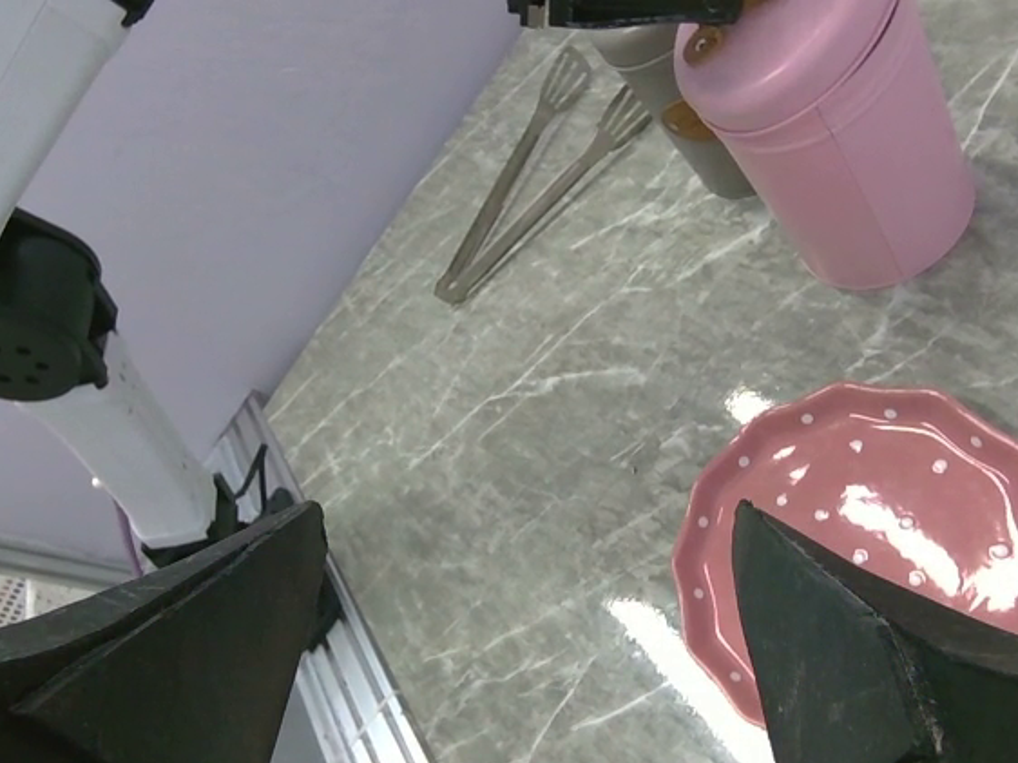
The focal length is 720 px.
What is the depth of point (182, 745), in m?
0.093
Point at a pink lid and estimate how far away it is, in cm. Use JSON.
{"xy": [792, 49], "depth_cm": 30.2}
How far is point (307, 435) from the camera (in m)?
0.796
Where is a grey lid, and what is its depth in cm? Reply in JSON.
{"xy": [631, 46], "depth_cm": 41.8}
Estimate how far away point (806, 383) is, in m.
0.440
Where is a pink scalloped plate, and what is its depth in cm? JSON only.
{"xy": [895, 479], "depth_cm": 37.8}
